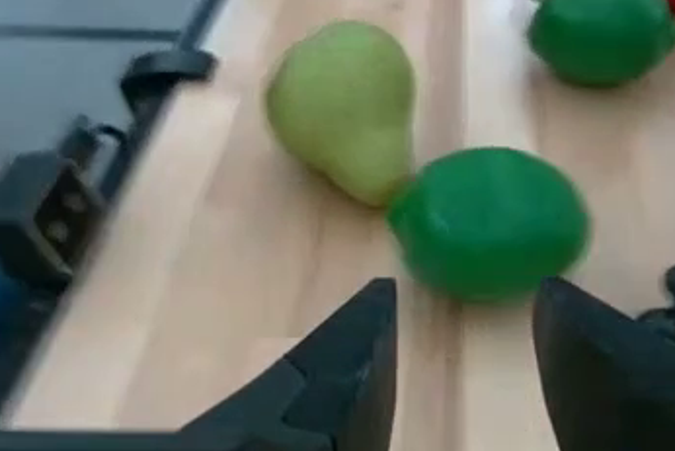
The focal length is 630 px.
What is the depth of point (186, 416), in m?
0.251
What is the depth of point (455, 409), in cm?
25.2
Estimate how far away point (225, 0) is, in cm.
47.9
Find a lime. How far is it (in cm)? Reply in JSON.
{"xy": [488, 221], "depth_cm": 25.0}
